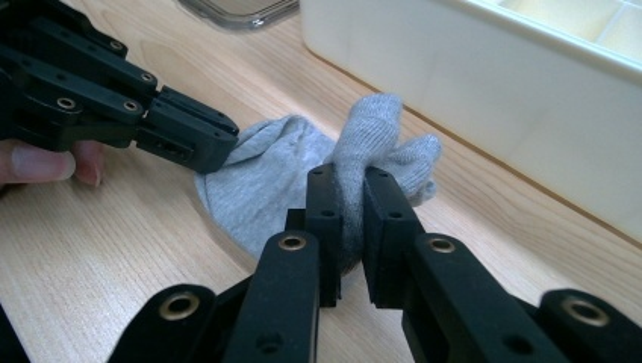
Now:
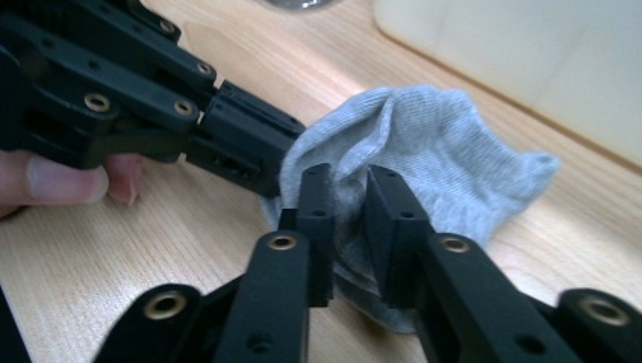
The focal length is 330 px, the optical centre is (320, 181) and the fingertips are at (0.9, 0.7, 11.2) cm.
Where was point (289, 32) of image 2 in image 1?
[232, 50]
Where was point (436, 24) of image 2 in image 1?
[346, 46]
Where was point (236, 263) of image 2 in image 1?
[175, 235]
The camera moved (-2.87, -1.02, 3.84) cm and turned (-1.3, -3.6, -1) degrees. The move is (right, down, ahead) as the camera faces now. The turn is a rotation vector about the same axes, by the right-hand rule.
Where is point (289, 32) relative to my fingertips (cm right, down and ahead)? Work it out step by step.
In image 1: (232, 50)
Lens distortion: small
With the camera's turn undone = (232, 50) rotated by (1.3, 3.6, 1) degrees = (255, 42)
Parallax in x = 255 - 289 = -34 px
Pixels from centre = 255 - 320 = -65 px
Depth = (focal length * move right - pixels from centre * move ahead) / parallax = (330 * (-2.87) - (-65) * 3.84) / (-34) = (-947.1 - (-249.6)) / (-34) = -697.5 / (-34) = 20.5 cm
Right of the camera = (x - centre x) * depth / focal length = (289 - 320) * 20.5 / 330 = -1.9 cm
Down from the camera = (y - centre y) * depth / focal length = (32 - 181) * 20.5 / 330 = -9.3 cm
Offset = (right, down, depth) - fingertips = (-1.9, -9.3, 20.5) - (0.9, 0.7, 11.2) = (-2.8, -10.0, 9.3) cm
Between the fingers? no
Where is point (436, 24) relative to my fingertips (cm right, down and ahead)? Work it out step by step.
In image 1: (346, 46)
Lens distortion: small
With the camera's turn undone = (346, 46) rotated by (1.3, 3.6, 1) degrees = (370, 37)
Parallax in x = 370 - 436 = -66 px
Pixels from centre = 370 - 320 = 50 px
Depth = (focal length * move right - pixels from centre * move ahead) / parallax = (330 * (-2.87) - 50 * 3.84) / (-66) = (-947.1 - 192) / (-66) = -1139.1 / (-66) = 17.3 cm
Right of the camera = (x - centre x) * depth / focal length = (436 - 320) * 17.3 / 330 = 6.1 cm
Down from the camera = (y - centre y) * depth / focal length = (24 - 181) * 17.3 / 330 = -8.2 cm
Offset = (right, down, depth) - fingertips = (6.1, -8.2, 17.3) - (0.9, 0.7, 11.2) = (5.2, -8.9, 6.1) cm
Between the fingers? no
